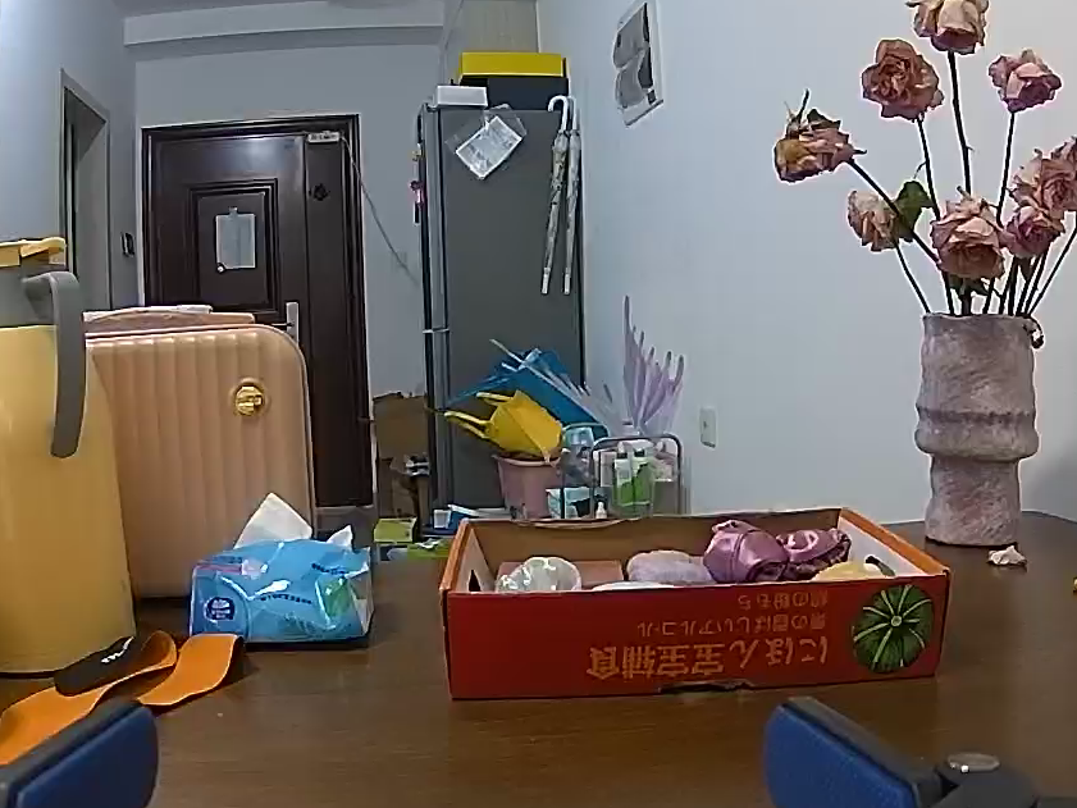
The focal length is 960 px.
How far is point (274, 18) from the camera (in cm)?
446.6
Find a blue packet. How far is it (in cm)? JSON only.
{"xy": [259, 590], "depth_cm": 68.4}
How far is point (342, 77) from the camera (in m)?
4.794
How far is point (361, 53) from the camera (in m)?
4.778
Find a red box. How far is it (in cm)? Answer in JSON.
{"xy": [757, 631], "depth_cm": 56.0}
